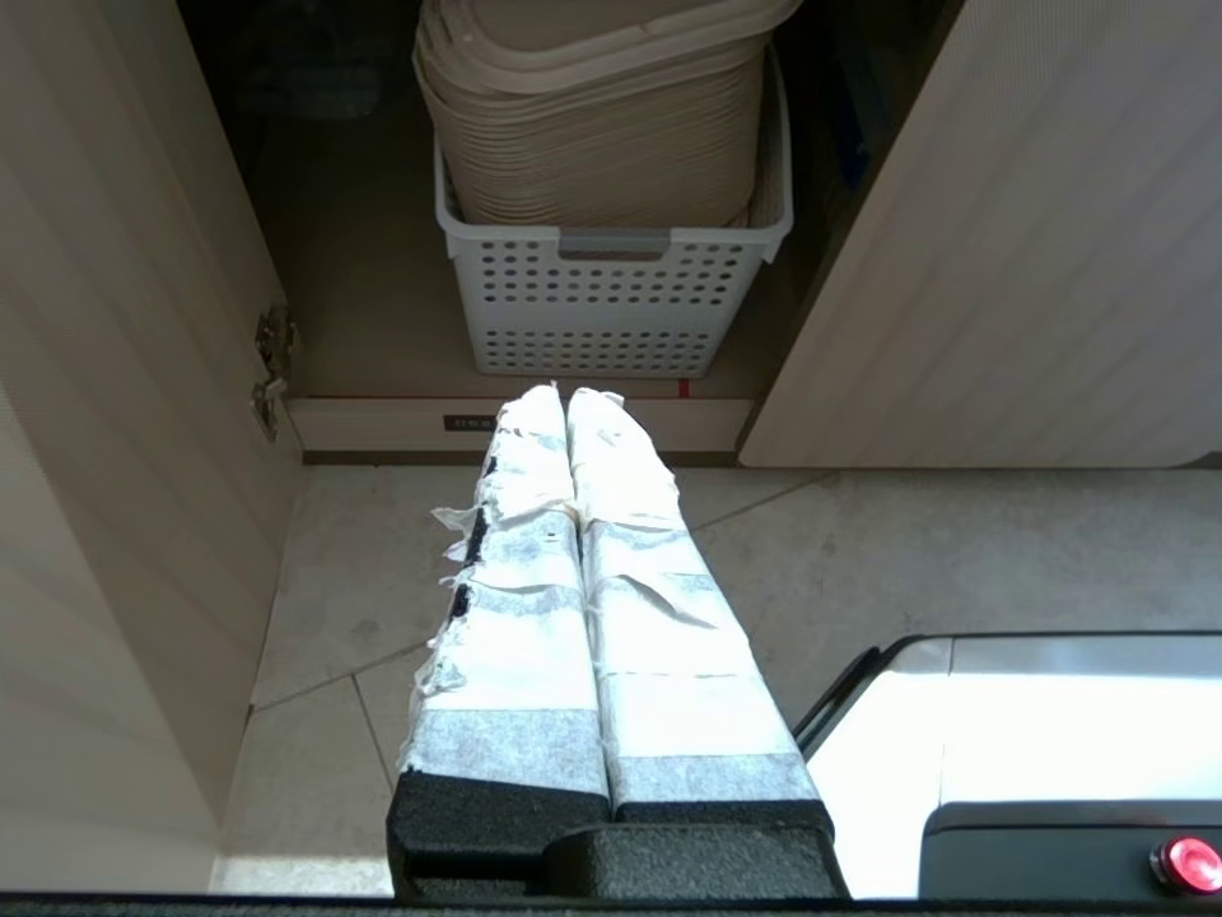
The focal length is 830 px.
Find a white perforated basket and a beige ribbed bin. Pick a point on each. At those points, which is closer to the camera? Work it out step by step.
White perforated basket: at (615, 301), depth: about 65.1 cm
Beige ribbed bin: at (596, 115), depth: about 53.1 cm
Comparison: 53.1 < 65.1
Answer: beige ribbed bin
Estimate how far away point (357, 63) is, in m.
0.93
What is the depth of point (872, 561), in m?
0.75
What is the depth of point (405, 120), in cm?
93.5
